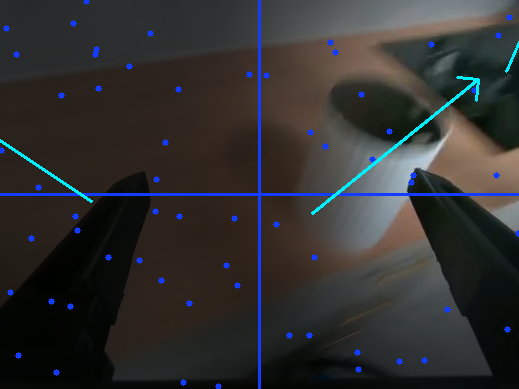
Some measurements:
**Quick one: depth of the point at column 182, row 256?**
roughly 48.1 cm

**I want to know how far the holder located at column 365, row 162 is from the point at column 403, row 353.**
roughly 114.4 cm

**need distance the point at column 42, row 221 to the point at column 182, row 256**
roughly 20.7 cm

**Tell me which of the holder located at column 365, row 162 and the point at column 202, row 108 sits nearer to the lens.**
the holder located at column 365, row 162

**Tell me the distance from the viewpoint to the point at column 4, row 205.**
roughly 49.7 cm

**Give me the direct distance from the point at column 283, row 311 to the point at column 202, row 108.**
roughly 40.6 cm

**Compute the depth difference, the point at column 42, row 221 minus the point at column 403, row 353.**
roughly -76.7 cm

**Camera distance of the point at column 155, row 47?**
roughly 76.2 cm

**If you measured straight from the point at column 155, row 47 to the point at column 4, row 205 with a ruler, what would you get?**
roughly 45.1 cm

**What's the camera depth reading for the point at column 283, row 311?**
roughly 59.4 cm

